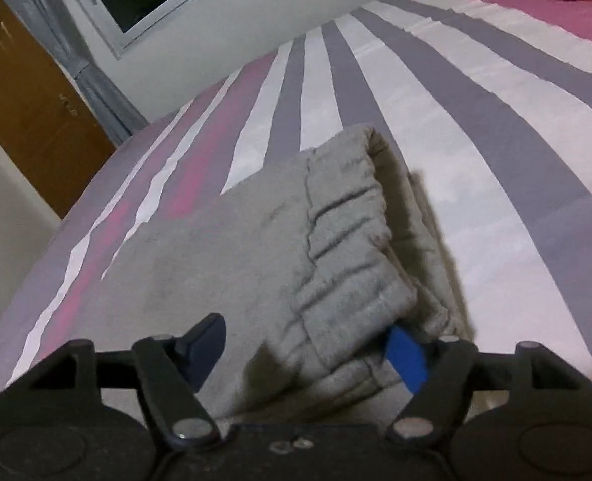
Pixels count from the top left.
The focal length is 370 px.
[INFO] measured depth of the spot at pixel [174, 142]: 31.6 inches
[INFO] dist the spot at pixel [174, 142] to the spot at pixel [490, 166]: 28.5 inches
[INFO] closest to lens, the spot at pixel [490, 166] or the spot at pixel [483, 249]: the spot at pixel [483, 249]
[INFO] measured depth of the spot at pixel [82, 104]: 73.8 inches
